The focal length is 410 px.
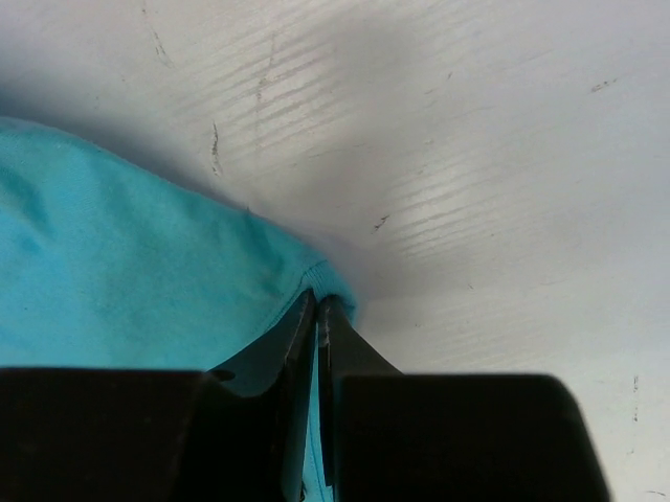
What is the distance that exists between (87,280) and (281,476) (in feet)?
0.39

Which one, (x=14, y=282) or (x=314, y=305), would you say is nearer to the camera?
(x=314, y=305)

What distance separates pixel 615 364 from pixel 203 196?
166 mm

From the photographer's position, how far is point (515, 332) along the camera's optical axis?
154 millimetres

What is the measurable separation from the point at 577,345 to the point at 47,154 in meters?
0.20

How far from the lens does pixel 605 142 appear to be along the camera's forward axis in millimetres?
125

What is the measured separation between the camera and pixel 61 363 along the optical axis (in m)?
0.17

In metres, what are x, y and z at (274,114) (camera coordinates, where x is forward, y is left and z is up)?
(0.128, 0.019, 0.045)

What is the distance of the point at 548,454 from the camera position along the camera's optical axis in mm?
30

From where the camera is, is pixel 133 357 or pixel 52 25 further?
pixel 133 357

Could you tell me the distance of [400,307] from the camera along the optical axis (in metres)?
0.15

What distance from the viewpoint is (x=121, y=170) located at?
0.13 m

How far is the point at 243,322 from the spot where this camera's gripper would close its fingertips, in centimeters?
3.1

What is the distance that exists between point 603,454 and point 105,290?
216 mm

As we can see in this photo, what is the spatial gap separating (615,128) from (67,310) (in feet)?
0.67

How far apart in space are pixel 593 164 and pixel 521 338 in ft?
0.22

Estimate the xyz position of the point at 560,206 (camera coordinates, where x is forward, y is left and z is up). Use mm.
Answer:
(134, -74, 17)

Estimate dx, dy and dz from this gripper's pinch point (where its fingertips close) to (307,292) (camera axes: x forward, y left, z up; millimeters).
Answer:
(-7, 3, 4)

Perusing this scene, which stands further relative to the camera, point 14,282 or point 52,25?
point 14,282

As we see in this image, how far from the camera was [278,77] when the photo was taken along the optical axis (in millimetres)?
124

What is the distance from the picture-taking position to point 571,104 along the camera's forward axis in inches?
4.78

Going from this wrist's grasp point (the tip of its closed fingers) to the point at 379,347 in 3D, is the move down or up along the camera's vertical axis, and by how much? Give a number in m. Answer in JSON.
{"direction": "down", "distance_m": 0.019}

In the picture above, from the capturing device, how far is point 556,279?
5.67 inches

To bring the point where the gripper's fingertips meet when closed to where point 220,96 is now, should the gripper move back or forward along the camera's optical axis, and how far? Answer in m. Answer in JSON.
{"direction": "back", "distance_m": 0.022}

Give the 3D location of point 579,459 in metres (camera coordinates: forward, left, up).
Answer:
(0.031, -0.019, -0.016)
